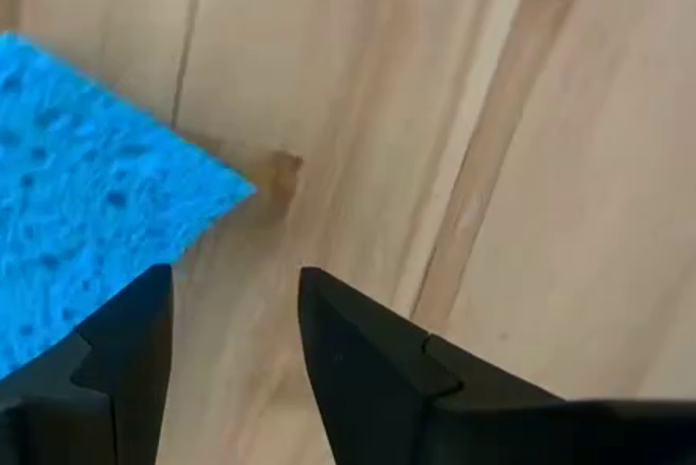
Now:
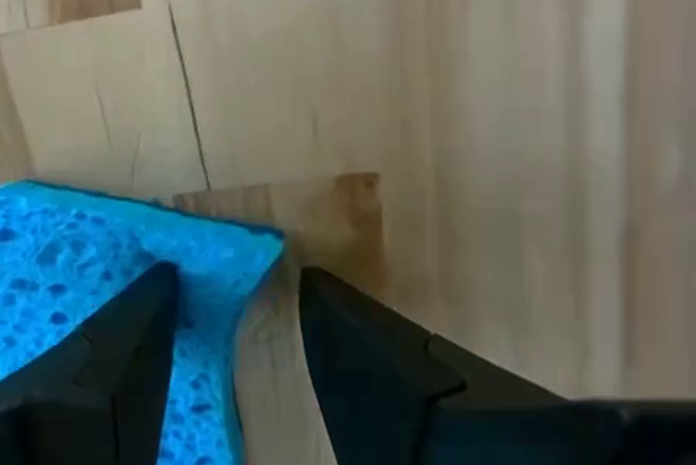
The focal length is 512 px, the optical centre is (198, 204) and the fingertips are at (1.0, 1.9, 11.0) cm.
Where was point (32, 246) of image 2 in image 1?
[34, 104]
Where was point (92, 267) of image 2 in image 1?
[82, 143]
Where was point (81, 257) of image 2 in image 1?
[77, 130]
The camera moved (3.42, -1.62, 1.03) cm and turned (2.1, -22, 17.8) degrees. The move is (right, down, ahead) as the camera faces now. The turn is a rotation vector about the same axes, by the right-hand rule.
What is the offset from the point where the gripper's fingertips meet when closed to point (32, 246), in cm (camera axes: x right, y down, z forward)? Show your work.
In image 1: (34, 104)
Lens distortion: small
Without the rotation = (34, 104) rotated by (-2.1, 22, -17.8) degrees = (215, 150)
Parallax in x = 215 - 32 = 183 px
Pixels from centre = 215 - 198 = 17 px
Depth = (focal length * move right - pixels from centre * move ahead) / parallax = (512 * 3.42 - 17 * 1.03) / 183 = (1751.04 - 17.51) / 183 = 1733.53 / 183 = 9.5 cm
Right of the camera = (x - centre x) * depth / focal length = (32 - 198) * 9.5 / 512 = -3.1 cm
Down from the camera = (y - centre y) * depth / focal length = (246 - 204) * 9.5 / 512 = 0.8 cm
From the fingertips = (right, down, depth) - fingertips = (-3.1, 0.8, 9.5) - (1.0, 1.9, 11.0) = (-4.1, -1.1, -1.5) cm
Would the fingertips close on that exact spot? maybe
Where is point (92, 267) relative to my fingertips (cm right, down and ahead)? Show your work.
In image 1: (82, 143)
Lens distortion: small
Without the rotation = (82, 143) rotated by (-2.1, 22, -17.8) degrees = (268, 170)
Parallax in x = 268 - 92 = 176 px
Pixels from centre = 268 - 198 = 70 px
Depth = (focal length * move right - pixels from centre * move ahead) / parallax = (512 * 3.42 - 70 * 1.03) / 176 = (1751.04 - 72.1) / 176 = 1678.94 / 176 = 9.5 cm
Right of the camera = (x - centre x) * depth / focal length = (92 - 198) * 9.5 / 512 = -2.0 cm
Down from the camera = (y - centre y) * depth / focal length = (267 - 204) * 9.5 / 512 = 1.2 cm
From the fingertips = (right, down, depth) - fingertips = (-2.0, 1.2, 9.5) - (1.0, 1.9, 11.0) = (-3.0, -0.7, -1.5) cm
Would the fingertips close on that exact spot? maybe
